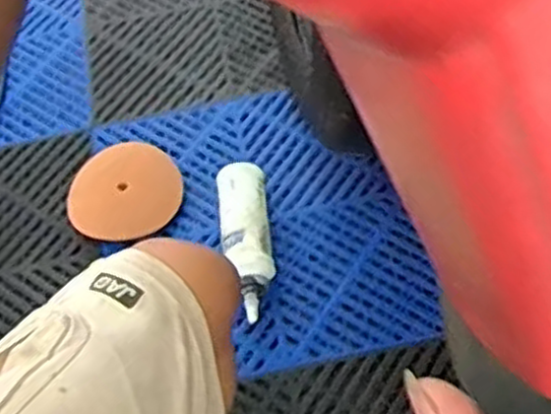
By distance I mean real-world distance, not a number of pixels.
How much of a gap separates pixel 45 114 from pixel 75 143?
7.7 cm

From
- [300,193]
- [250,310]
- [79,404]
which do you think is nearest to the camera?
[79,404]

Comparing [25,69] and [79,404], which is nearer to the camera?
[79,404]

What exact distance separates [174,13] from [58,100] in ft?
0.745

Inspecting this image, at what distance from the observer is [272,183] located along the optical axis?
3.326ft

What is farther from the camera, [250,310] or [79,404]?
[250,310]

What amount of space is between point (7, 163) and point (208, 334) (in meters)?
0.628

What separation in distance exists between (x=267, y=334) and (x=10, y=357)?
409 millimetres

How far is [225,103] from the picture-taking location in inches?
43.10

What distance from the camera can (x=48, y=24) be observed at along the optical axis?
1201 mm

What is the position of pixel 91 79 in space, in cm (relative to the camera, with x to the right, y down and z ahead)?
(-27.5, -19.0, 114.8)

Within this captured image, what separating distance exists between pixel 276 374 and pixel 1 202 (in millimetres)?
451

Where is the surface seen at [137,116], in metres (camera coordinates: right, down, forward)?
(-0.200, -0.130, 1.111)

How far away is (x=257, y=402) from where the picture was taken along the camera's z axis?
2.823ft

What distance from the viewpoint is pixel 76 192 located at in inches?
39.91

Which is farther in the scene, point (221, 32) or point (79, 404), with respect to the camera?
point (221, 32)

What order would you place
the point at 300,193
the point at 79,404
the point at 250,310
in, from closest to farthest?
the point at 79,404, the point at 250,310, the point at 300,193

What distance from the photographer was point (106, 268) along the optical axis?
0.579m

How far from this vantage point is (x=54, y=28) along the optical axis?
120.4 centimetres

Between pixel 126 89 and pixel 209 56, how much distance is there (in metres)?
0.132

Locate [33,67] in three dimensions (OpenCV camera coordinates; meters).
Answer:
(-0.363, -0.209, 1.158)

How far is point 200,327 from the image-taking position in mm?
557

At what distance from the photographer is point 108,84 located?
1.141 meters
